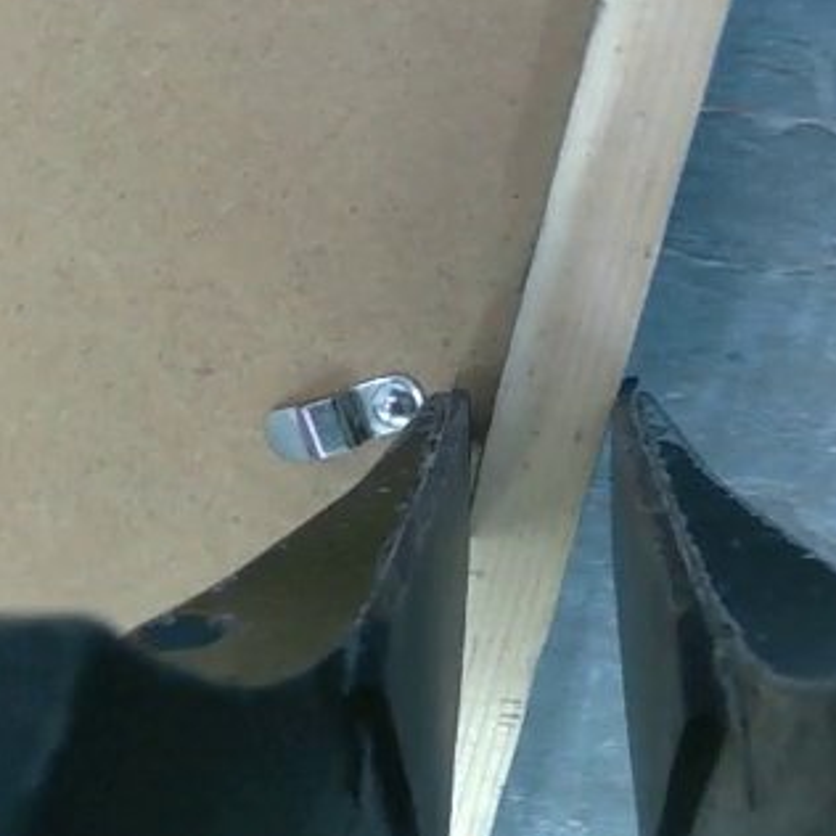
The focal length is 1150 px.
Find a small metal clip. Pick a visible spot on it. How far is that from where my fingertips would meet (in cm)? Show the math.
Where the fingertips would meet: pixel (542, 416), depth ~ 15.0 cm
Small metal clip: pixel (332, 427), depth ~ 16.1 cm
Forward = object depth - fingertip depth = 16.1 - 15.0 = 1.1 cm
Right of the fingertips ~ -3.0 cm
Down from the fingertips ~ 0.3 cm
Total distance = sqrt(forward**2 + right**2 + down**2) = sqrt(1.1**2 + (-3.0)**2 + 0.3**2) = 3.2 cm
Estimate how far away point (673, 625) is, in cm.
7.5
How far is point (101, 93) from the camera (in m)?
0.157
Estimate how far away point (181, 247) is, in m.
0.161
